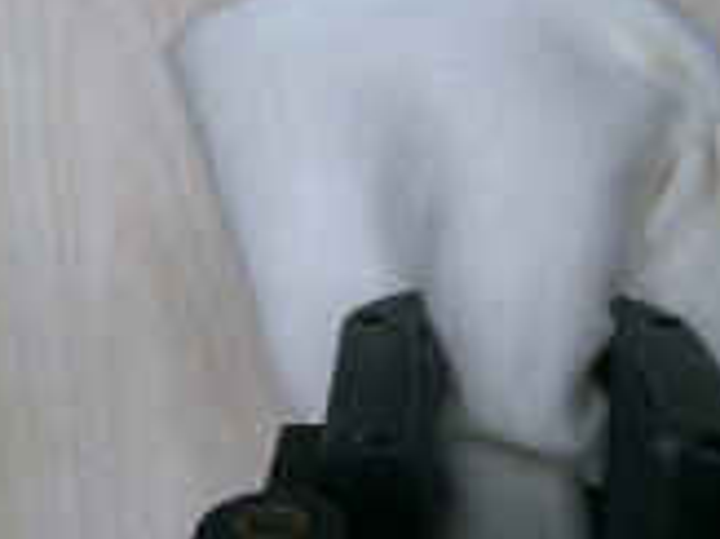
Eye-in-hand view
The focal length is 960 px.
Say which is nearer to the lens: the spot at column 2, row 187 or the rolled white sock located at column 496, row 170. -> The rolled white sock located at column 496, row 170.
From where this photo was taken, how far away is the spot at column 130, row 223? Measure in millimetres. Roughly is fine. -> Around 183 mm.
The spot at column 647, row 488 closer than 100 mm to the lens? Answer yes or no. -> Yes.
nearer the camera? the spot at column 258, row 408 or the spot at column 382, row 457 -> The spot at column 382, row 457.
